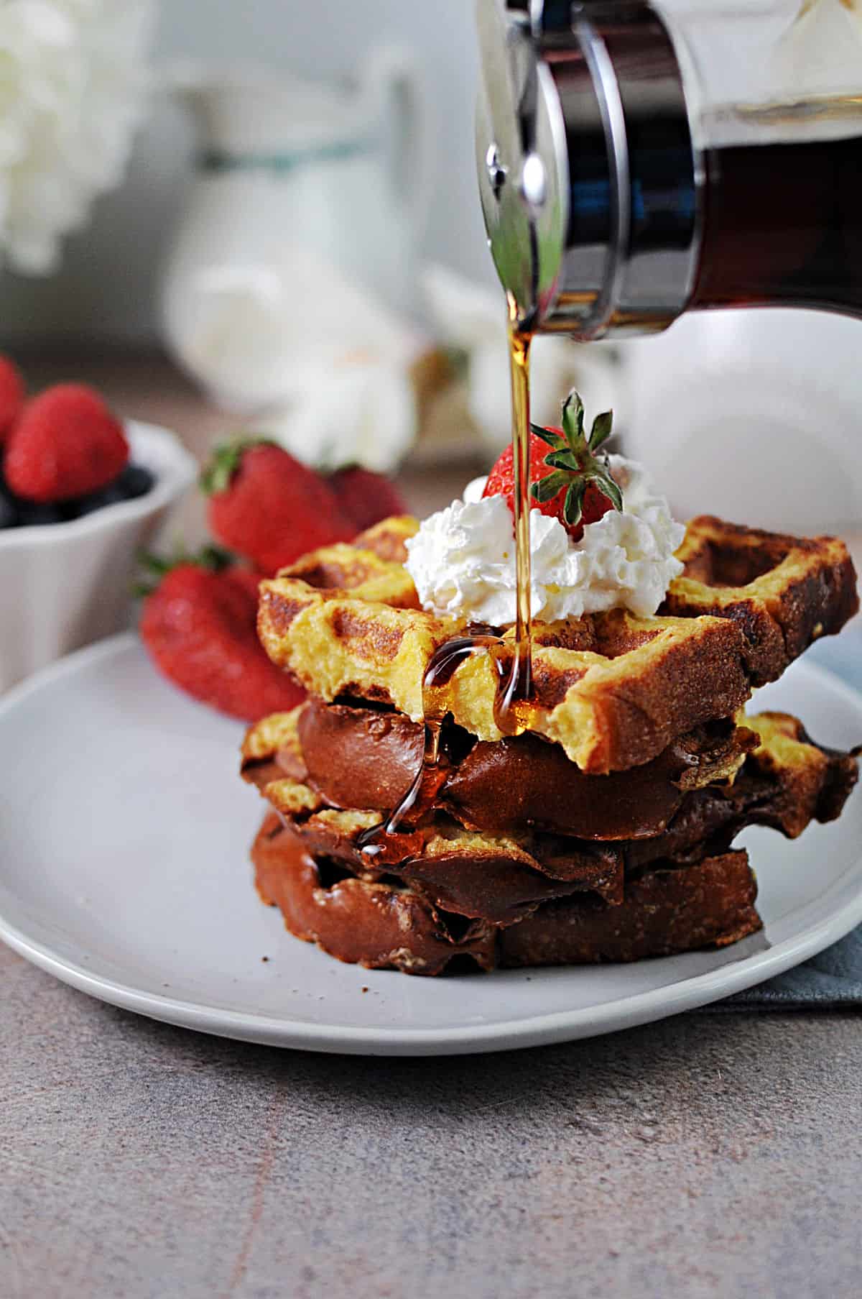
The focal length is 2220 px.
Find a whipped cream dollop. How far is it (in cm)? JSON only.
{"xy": [559, 563], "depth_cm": 39.5}
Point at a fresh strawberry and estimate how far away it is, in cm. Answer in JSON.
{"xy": [215, 637], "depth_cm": 51.8}
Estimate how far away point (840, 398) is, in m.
0.52
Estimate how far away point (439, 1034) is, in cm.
36.9
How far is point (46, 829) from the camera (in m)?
0.46
